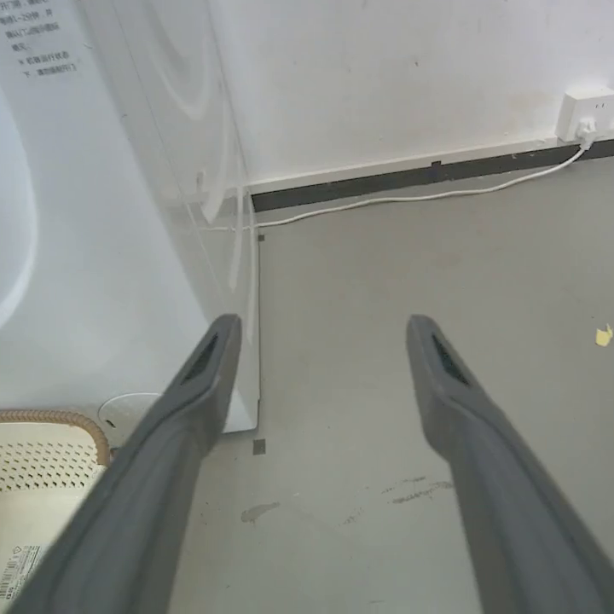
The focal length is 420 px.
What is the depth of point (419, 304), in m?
0.669
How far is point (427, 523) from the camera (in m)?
0.453
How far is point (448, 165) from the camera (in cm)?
86.2
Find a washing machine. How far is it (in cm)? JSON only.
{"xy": [13, 240], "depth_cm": 31.7}
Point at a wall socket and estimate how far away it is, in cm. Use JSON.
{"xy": [589, 103], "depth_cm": 78.3}
